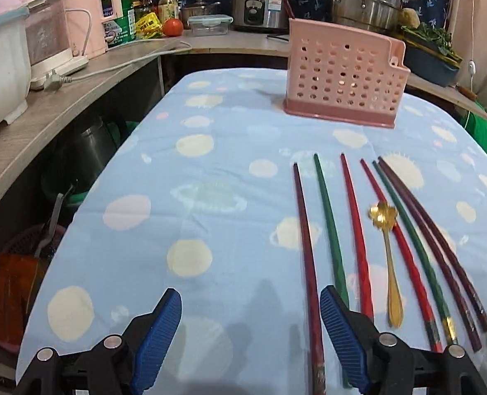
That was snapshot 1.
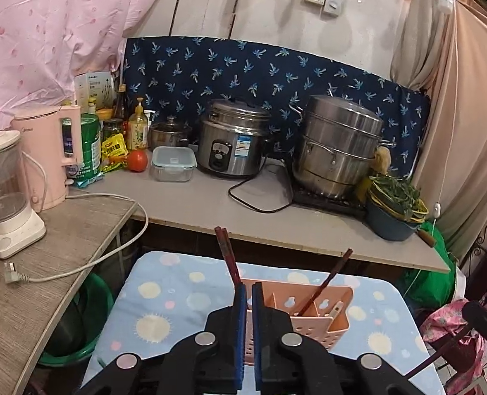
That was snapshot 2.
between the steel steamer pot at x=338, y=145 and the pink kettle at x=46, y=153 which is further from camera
steel steamer pot
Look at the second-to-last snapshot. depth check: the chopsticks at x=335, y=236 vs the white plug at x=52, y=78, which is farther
white plug
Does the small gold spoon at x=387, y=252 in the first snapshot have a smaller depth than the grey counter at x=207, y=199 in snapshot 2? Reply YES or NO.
YES.
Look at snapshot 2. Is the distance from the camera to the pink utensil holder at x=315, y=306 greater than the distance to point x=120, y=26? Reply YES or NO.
NO.
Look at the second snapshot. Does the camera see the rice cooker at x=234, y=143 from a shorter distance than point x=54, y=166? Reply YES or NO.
NO.
